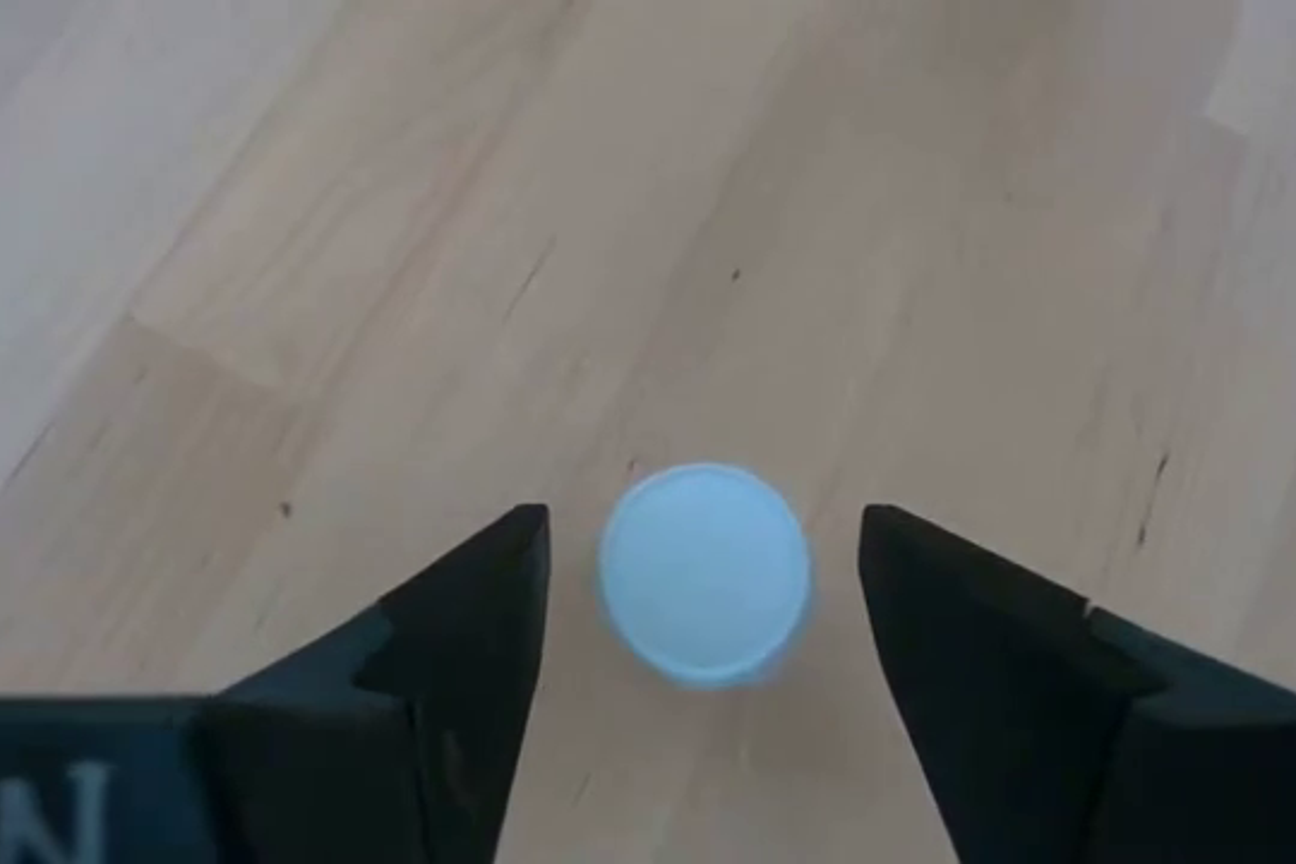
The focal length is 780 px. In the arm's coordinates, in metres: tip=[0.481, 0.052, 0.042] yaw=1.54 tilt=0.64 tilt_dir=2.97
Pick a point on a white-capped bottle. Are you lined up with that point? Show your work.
White-capped bottle: at (702, 572)
Where the gripper would land if lowered vertically: (711, 560)
Offset right in the image ≈ -0.004 m
Offset up in the image ≈ -0.003 m
Image right, in the arm's axes = (cos(yaw), sin(yaw)) = (cos(1.54), sin(1.54)) = (0.031, 1.000)
Image up, in the arm's axes = (-sin(yaw), cos(yaw)) = (-1.000, 0.031)
Move = offset right × image right + offset up × image up = -0.004 × (0.031, 1.000) + (-0.003) × (-1.000, 0.031) = (0.003, -0.004) m
Target = tip + move = (0.481, 0.052) + (0.003, -0.004) = (0.484, 0.048) m
Distance to move = √(0.003² + (-0.004)²) = 0.005 m
Lined up (within 0.02 m)? 0.005 < 0.02, so yes
